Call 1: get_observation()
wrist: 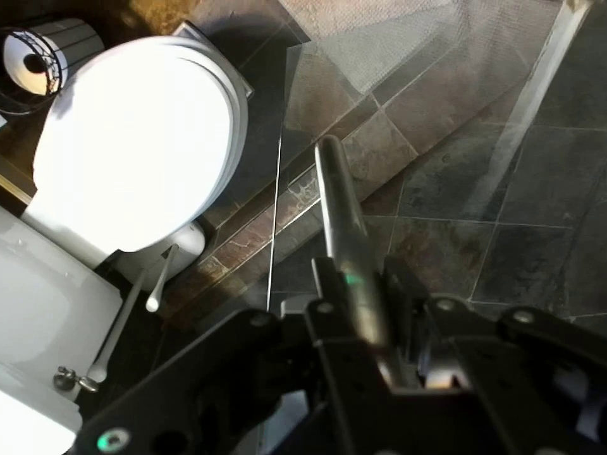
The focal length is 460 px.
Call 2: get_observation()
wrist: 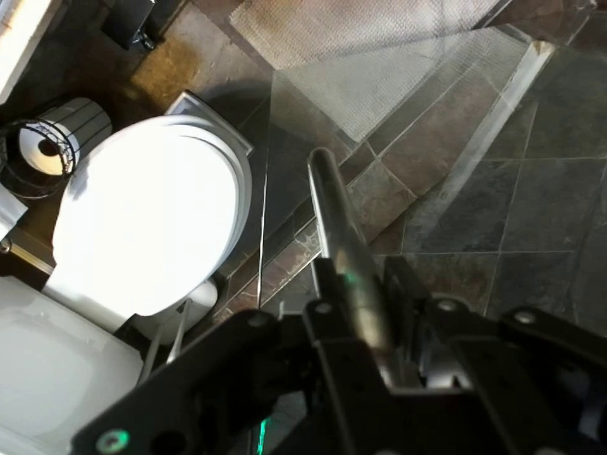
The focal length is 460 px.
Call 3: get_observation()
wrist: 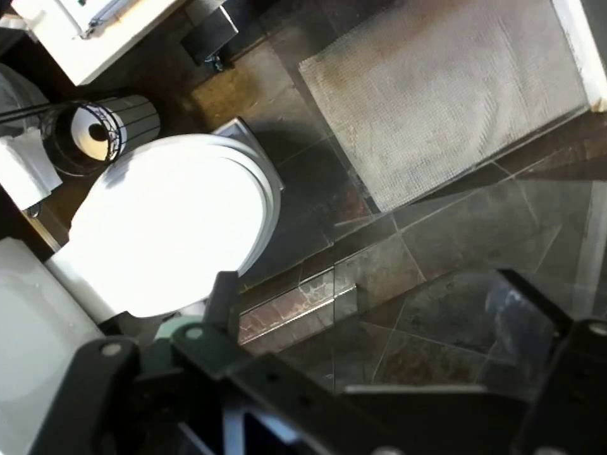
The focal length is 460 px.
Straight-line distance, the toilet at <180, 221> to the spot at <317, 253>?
about 533 mm
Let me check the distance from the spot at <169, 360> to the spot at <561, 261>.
about 1318 mm
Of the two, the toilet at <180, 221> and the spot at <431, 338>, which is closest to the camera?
the toilet at <180, 221>
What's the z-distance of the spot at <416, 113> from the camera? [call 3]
about 1242 mm
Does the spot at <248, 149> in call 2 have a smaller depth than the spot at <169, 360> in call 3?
no
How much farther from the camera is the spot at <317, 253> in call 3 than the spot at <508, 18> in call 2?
273 mm
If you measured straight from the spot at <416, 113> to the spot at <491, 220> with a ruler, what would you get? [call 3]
about 336 mm
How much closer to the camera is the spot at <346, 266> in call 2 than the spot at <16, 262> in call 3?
839 mm
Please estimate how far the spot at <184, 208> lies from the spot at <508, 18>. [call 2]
about 884 mm
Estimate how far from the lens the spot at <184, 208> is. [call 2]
about 962 mm
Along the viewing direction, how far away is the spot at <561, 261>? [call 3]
about 1230 mm
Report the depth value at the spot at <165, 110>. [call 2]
about 1239 mm
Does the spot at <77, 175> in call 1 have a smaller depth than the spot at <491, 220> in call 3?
yes
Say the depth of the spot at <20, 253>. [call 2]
about 1300 mm
